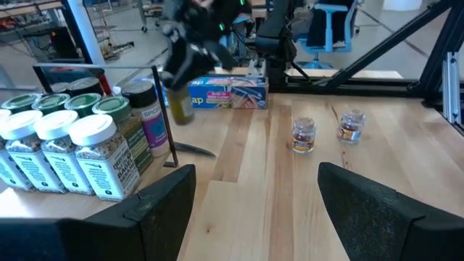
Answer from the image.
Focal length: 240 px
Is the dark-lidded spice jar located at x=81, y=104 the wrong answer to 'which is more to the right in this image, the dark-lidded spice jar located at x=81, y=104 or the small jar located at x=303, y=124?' yes
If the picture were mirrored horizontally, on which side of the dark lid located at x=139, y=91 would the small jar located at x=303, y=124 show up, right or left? left
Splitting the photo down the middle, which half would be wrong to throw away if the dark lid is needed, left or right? left
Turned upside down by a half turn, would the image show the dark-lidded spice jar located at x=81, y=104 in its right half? yes
